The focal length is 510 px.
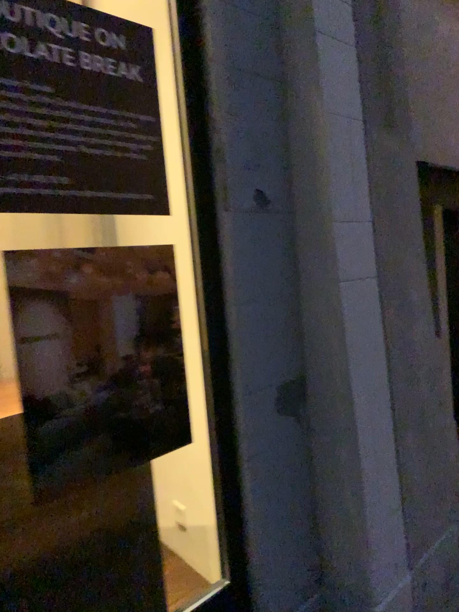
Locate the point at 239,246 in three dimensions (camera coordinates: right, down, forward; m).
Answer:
(0.03, -0.17, 1.62)

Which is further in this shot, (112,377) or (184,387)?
(184,387)

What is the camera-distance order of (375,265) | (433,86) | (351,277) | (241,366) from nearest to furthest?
(241,366)
(351,277)
(375,265)
(433,86)

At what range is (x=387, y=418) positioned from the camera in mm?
1886

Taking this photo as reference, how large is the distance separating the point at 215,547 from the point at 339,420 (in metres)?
0.59

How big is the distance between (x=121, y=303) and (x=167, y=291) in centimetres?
17

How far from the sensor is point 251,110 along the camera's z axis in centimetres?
167

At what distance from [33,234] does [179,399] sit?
2.46ft

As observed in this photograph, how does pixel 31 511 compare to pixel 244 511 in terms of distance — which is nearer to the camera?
pixel 31 511

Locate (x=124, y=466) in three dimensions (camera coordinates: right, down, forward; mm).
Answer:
(-283, 454, 1387)

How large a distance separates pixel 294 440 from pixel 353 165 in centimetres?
101

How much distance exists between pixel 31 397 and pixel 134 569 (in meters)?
0.62

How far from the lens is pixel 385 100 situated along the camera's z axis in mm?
2035

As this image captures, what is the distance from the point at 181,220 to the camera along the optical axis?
1.54 meters

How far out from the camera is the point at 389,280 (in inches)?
81.0

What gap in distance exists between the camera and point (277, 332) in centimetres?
174

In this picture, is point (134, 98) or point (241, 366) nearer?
point (134, 98)

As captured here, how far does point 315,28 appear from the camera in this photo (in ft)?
5.49

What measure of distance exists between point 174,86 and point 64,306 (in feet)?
2.47

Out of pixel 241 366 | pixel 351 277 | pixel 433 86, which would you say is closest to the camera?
pixel 241 366

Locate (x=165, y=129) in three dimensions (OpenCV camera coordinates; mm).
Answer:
(-192, -516, 1545)

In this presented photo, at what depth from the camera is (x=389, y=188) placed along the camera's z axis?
206 centimetres

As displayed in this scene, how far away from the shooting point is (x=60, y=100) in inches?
49.0
